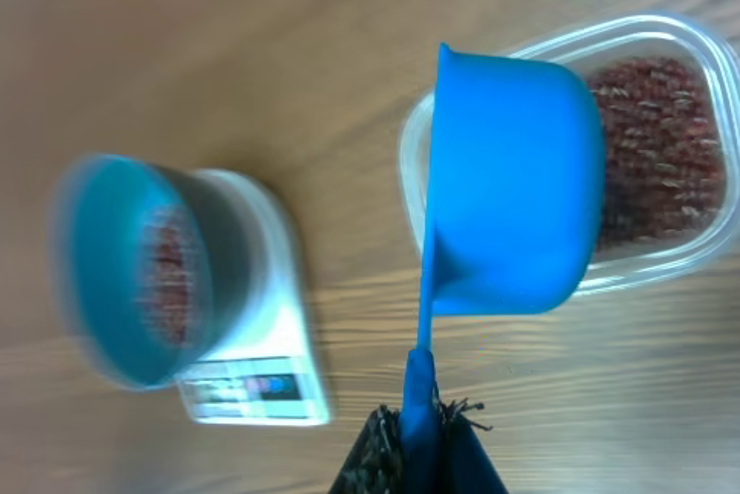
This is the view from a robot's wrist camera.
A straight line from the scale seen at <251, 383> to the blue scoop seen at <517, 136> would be 14.4 inches long.
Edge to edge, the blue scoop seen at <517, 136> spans 1.9 inches.
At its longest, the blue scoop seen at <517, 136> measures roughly 2.9 inches.
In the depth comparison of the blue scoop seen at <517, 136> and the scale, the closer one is the blue scoop.
